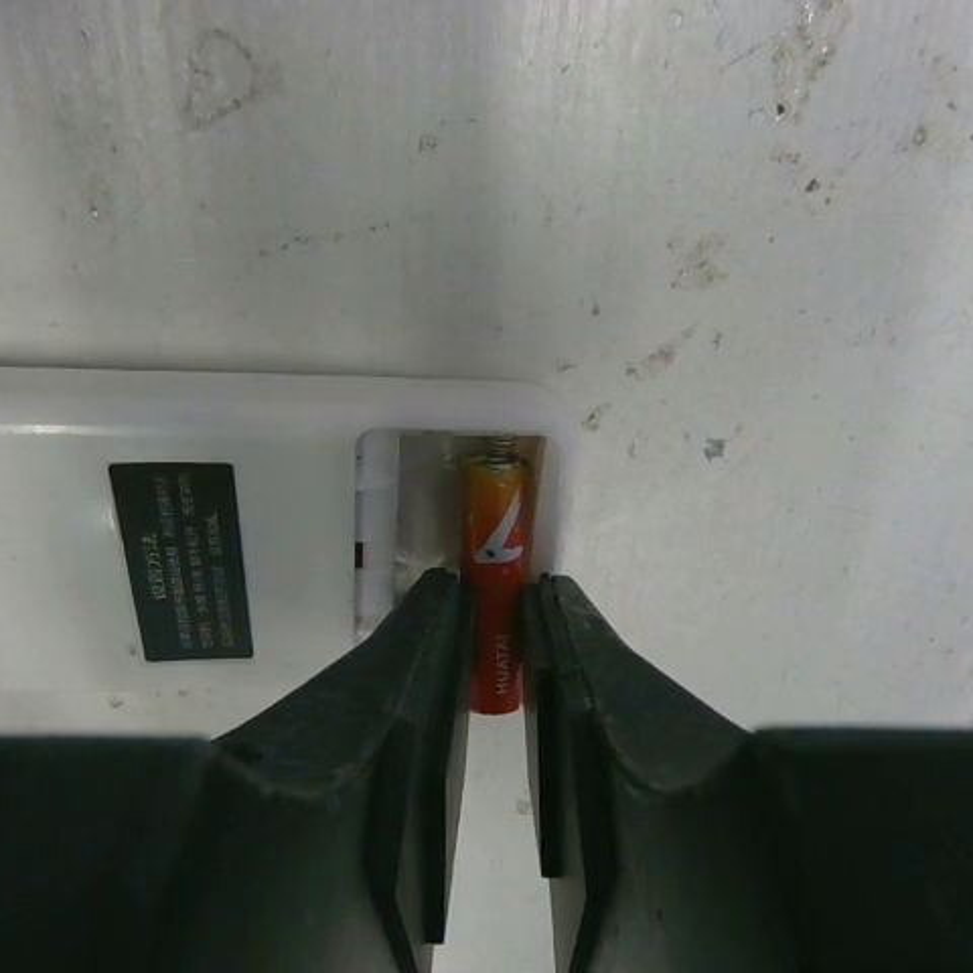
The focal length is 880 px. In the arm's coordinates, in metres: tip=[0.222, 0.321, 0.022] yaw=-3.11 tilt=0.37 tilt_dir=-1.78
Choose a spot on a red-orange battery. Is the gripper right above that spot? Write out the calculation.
Red-orange battery: at (497, 475)
Going straight down, the gripper lands at: (494, 592)
Offset right in the image: about 0.000 m
Offset up in the image: about 0.025 m
Image right, in the arm's axes = (cos(yaw), sin(yaw)) = (cos(-3.11), sin(-3.11)) = (-1.000, -0.032)
Image up, in the arm's axes = (-sin(yaw), cos(yaw)) = (0.032, -1.000)
Move = offset right * image right + offset up * image up = 0.000 * (-1.000, -0.032) + 0.025 * (0.032, -1.000) = (0.001, -0.025) m
Target = tip + move = (0.222, 0.321) + (0.001, -0.025) = (0.223, 0.296) m
Distance to move = sqrt(0.001^2 + (-0.025)^2) = 0.025 m
Lined up (within 0.02 m)? 0.025 >= 0.02, so no
